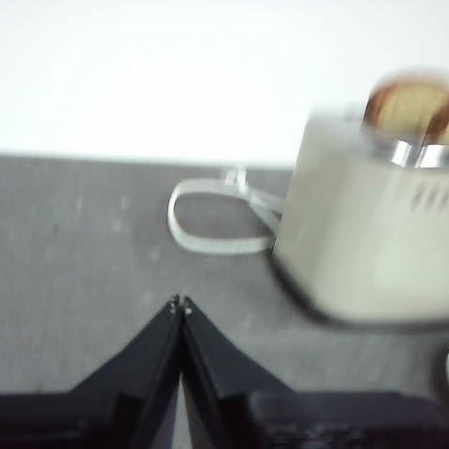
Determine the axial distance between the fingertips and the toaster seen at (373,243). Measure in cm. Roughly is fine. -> 23 cm
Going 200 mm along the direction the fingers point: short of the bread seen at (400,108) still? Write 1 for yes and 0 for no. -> 1
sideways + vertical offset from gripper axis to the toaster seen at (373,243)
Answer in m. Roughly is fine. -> 0.17 m to the right, 0.07 m down
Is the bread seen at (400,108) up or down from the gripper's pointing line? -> up
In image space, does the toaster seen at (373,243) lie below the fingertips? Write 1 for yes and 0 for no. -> 0
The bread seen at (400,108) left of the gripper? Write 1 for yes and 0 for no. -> 0
